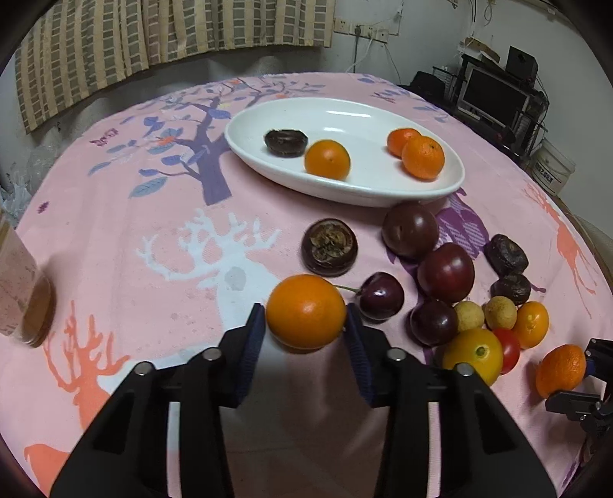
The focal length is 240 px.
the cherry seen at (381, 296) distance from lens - 11.6 cm
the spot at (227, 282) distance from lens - 13.9 cm
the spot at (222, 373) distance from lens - 7.0 cm
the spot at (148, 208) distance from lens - 17.5 cm
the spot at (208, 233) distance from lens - 16.2 cm
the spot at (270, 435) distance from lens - 8.7 cm
